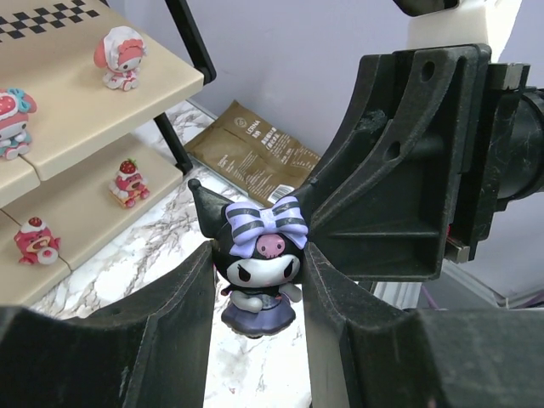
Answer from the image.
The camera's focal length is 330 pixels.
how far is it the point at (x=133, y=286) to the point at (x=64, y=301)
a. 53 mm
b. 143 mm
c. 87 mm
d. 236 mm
c
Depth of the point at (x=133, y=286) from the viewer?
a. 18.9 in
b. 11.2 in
a
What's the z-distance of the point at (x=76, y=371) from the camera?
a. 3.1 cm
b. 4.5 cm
b
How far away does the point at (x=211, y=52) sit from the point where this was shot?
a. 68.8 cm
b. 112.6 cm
a
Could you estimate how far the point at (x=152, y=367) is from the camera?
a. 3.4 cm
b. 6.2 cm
b
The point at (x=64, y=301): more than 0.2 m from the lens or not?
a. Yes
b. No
a
